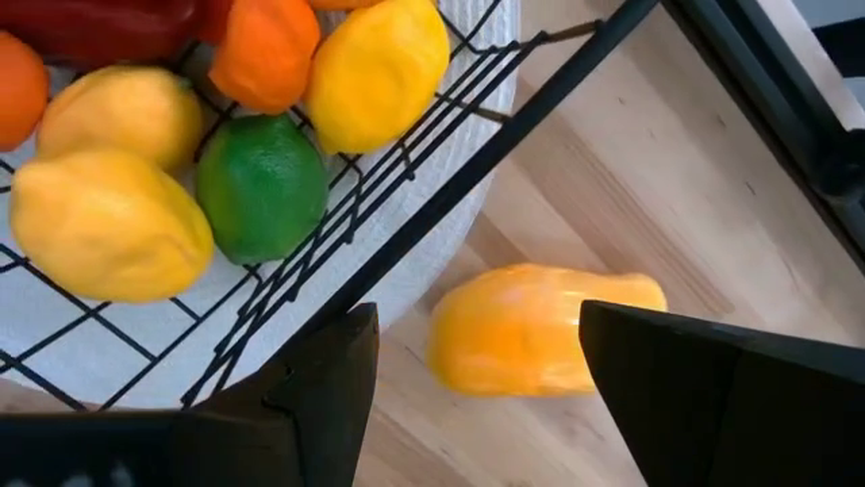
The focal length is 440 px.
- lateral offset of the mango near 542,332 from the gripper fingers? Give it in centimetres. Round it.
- Right: 3 cm.
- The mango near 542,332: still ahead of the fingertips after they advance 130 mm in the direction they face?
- No.
